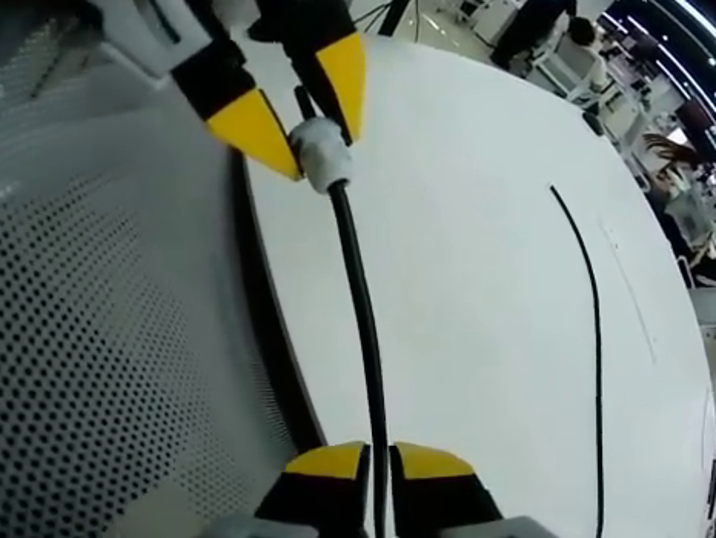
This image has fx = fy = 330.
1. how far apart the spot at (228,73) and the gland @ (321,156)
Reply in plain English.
Best guess: 2 inches.
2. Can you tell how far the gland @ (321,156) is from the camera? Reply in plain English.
Close to 4 inches.
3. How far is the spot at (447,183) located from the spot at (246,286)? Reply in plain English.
Best guess: 10 inches.
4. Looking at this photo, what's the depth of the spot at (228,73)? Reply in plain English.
Approximately 3 inches.
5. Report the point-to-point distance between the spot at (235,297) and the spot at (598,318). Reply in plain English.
I get 17 inches.
